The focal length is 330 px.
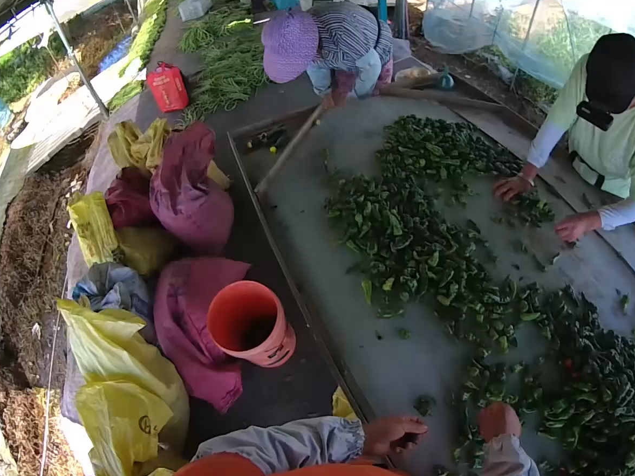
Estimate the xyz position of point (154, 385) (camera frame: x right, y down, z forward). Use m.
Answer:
(-0.629, 0.559, 1.061)

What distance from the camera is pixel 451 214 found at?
0.962 m

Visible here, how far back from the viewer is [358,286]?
2.787 feet

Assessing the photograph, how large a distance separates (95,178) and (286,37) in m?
2.551

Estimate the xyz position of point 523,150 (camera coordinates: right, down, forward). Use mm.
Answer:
(839, -354, 1131)

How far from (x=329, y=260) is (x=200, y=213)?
97.3cm

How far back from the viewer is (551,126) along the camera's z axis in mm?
855

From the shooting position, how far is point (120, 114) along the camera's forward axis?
10.064 feet

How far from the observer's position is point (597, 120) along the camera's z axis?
575 millimetres

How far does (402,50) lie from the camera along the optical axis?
289.8 cm

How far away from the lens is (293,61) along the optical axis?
1.237 metres

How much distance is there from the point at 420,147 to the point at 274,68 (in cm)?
72.0

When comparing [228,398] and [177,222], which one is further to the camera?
[177,222]

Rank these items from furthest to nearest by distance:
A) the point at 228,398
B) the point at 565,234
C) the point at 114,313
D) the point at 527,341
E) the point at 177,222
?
the point at 177,222 > the point at 228,398 > the point at 114,313 > the point at 565,234 > the point at 527,341

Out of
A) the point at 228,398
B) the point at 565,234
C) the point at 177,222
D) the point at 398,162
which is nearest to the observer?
the point at 565,234

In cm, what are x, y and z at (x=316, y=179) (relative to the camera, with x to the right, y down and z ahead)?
(-0.5, -20.0, 112.8)

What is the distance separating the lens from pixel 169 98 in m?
2.640

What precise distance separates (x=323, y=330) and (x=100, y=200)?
1.472 m

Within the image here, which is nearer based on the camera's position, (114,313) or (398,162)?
(114,313)

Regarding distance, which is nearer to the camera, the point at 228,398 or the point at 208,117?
the point at 228,398

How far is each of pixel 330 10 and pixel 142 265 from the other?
154.5cm

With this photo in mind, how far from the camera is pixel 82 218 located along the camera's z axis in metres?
1.566

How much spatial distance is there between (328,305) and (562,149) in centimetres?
112.6
